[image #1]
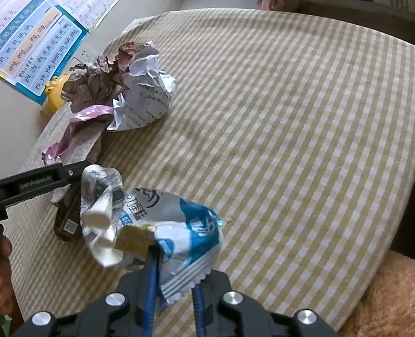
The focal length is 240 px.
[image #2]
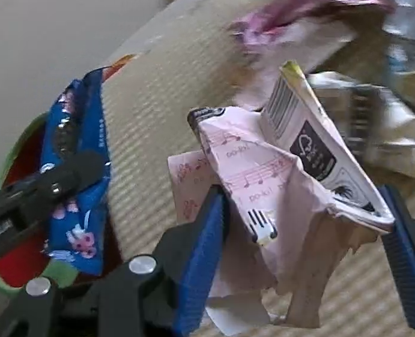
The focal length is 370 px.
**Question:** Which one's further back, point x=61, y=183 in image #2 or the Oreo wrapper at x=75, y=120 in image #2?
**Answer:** The farther one is the Oreo wrapper at x=75, y=120 in image #2.

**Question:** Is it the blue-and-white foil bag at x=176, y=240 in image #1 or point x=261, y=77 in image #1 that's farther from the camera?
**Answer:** Point x=261, y=77 in image #1 is further away.

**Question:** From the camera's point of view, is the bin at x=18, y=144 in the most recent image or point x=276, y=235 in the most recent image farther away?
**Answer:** The bin at x=18, y=144 in the most recent image is deeper.

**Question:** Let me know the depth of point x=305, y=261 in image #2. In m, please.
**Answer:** Close to 0.109 m.

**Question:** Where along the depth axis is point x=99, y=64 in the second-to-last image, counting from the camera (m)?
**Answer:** Its depth is about 0.277 m.

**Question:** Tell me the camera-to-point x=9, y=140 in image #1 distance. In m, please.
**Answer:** I'd say 0.550 m.

